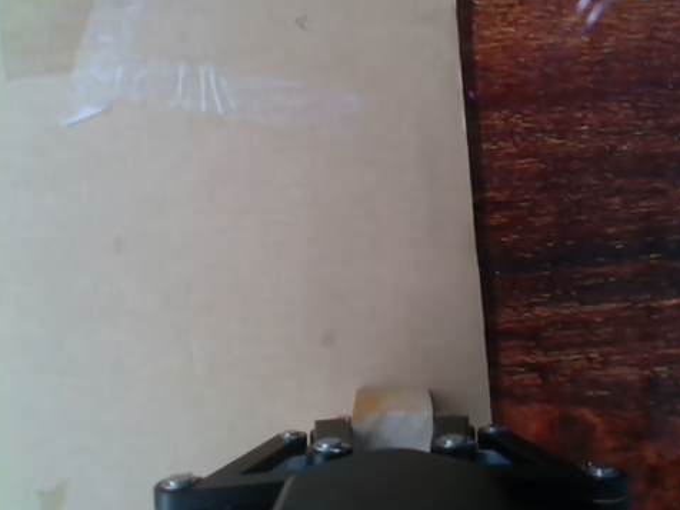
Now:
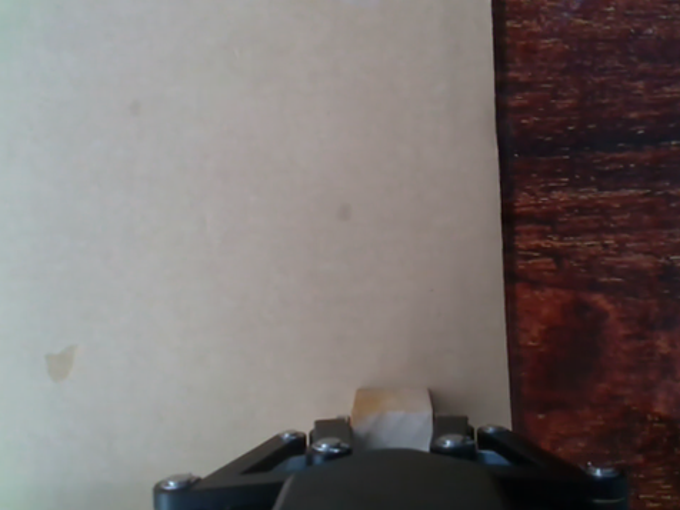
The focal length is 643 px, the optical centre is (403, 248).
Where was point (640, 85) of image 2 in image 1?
[617, 200]
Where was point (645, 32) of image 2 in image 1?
[619, 148]
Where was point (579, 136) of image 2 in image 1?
[558, 252]
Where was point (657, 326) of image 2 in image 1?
[645, 437]
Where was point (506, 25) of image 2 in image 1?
[482, 147]
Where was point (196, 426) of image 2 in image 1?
out of view
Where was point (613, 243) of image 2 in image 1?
[597, 356]
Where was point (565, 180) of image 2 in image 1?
[546, 296]
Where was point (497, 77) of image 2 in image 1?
[475, 199]
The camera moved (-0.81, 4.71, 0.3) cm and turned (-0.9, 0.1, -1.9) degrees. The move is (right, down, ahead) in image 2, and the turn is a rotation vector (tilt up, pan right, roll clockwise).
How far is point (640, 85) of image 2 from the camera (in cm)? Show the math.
In image 1: (617, 200)
Lens distortion: small
With the camera's turn undone = (617, 200) rotated by (0.9, -0.1, 1.9) degrees = (618, 197)
Parallax in y = 197 - 85 = 112 px
Pixels from centre = 197 - 248 = -51 px
Depth = (focal length * move down - pixels from centre * move ahead) / parallax = (643 * 4.71 - (-51) * 0.3) / 112 = (3028.53 - (-15.3)) / 112 = 3043.83 / 112 = 27.2 cm
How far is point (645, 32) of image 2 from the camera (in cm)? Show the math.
In image 1: (619, 148)
Lens distortion: small
With the camera's turn undone = (619, 148) rotated by (0.9, -0.1, 1.9) degrees = (622, 145)
Parallax in y = 145 - 32 = 113 px
Pixels from centre = 145 - 248 = -103 px
Depth = (focal length * move down - pixels from centre * move ahead) / parallax = (643 * 4.71 - (-103) * 0.3) / 113 = (3028.53 - (-30.9)) / 113 = 3059.43 / 113 = 27.1 cm
